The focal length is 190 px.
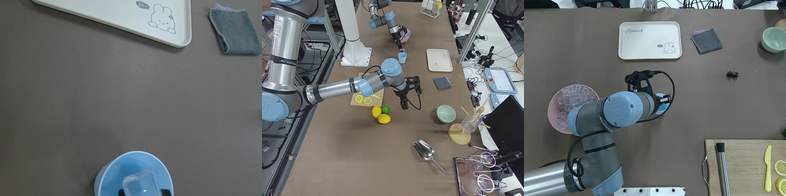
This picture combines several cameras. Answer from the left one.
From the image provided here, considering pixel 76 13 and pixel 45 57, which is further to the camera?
pixel 76 13

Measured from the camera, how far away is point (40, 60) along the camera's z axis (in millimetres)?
271

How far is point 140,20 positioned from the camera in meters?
0.357

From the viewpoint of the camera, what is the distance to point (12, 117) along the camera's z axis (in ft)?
0.777

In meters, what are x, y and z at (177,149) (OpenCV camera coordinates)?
(0.073, 0.081, 0.302)

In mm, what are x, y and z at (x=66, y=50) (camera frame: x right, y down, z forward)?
(-98, -74, 290)

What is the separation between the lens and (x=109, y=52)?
315 mm

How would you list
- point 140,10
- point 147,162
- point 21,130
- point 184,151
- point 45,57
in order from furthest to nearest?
point 140,10
point 184,151
point 45,57
point 21,130
point 147,162

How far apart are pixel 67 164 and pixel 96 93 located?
106mm

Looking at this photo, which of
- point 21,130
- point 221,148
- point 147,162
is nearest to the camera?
point 147,162

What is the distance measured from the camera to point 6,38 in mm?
264

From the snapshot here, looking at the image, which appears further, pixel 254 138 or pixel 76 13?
pixel 254 138

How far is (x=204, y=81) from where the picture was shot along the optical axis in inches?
14.48

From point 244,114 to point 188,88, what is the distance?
5.24 inches

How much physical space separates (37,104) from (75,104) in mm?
49

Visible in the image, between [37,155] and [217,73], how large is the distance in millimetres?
352

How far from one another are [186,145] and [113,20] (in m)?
0.248

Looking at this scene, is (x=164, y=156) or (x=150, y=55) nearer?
(x=164, y=156)

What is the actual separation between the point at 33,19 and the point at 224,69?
36.5 centimetres

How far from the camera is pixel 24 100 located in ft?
0.813

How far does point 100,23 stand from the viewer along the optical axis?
326 millimetres

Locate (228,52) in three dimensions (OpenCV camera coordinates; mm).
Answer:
(210, -101, 408)

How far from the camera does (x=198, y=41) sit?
15.62 inches
